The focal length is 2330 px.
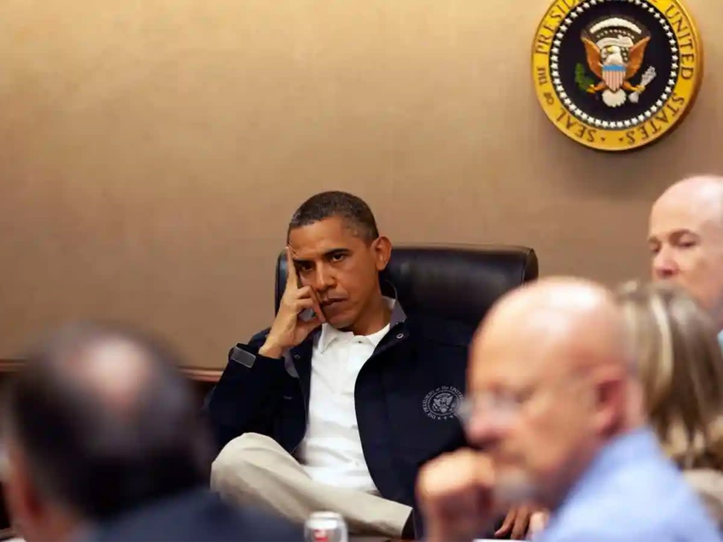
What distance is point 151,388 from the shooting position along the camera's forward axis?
6.59 feet

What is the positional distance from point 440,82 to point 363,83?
0.30 meters

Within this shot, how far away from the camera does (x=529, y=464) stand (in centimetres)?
250

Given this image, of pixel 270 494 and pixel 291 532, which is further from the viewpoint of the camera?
pixel 270 494

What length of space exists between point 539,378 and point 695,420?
915 millimetres

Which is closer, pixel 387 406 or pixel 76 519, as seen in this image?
pixel 76 519

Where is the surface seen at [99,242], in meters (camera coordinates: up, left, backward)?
(0.10, 0.97, -8.64)

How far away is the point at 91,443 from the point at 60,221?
686 centimetres

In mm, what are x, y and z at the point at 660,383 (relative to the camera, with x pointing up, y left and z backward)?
(-159, -422, -3293)

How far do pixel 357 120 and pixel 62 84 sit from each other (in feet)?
4.15

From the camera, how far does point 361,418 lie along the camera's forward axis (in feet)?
20.6

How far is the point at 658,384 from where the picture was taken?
3293 mm

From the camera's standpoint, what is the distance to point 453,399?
6223mm

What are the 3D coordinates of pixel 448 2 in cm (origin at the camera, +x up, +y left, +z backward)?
(90, -29, -777)

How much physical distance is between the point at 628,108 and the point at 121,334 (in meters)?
5.40

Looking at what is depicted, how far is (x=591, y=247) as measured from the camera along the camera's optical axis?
7.58 metres

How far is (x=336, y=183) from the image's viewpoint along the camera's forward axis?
804cm

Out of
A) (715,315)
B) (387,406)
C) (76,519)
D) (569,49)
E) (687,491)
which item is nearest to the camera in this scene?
(76,519)

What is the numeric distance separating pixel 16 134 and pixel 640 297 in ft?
18.2

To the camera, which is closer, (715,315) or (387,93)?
(715,315)

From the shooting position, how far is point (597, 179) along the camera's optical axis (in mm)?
7527

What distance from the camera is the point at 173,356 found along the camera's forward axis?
2.13 metres

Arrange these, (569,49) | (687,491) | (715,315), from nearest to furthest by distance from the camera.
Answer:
(687,491) → (715,315) → (569,49)
